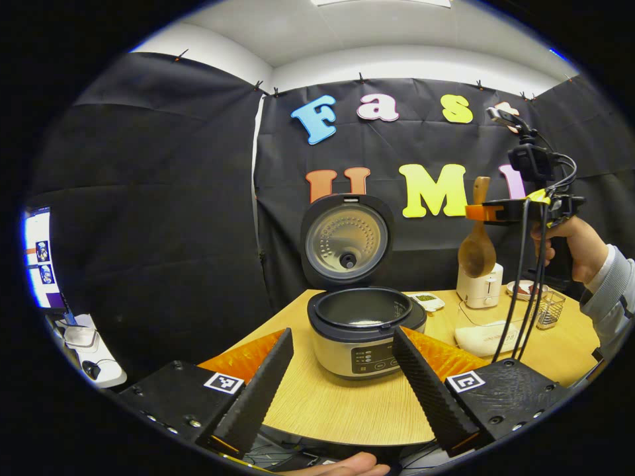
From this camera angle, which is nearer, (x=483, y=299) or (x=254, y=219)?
(x=483, y=299)

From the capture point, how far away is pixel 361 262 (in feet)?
1.660

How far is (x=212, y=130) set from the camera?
0.799 m

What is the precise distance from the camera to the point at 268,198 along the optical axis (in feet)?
3.365

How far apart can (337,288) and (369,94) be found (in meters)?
1.106

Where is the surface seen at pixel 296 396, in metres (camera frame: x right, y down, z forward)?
(-0.053, 0.319, 0.273)

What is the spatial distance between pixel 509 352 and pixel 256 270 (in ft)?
3.545

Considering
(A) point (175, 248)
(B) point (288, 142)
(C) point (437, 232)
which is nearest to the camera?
(A) point (175, 248)

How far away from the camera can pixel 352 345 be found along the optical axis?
0.288m

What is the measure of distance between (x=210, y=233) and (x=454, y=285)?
45.24 inches

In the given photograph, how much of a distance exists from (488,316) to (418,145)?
880 millimetres

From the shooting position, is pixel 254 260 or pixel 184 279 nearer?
pixel 184 279

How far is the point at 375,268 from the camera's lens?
0.507 meters

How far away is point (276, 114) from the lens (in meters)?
1.003

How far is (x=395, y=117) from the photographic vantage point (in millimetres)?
845

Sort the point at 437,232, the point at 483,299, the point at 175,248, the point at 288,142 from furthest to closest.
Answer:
the point at 288,142 → the point at 437,232 → the point at 175,248 → the point at 483,299

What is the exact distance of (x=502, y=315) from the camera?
399 millimetres

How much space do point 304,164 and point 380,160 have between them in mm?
367

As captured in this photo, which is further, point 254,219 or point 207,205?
point 254,219

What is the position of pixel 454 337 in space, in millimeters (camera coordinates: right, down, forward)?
(333, 287, 390)

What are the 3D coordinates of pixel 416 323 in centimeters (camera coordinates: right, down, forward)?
(15.7, 16.1, 29.2)

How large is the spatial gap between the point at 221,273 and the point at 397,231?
82.8 centimetres

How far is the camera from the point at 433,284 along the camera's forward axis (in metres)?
0.848
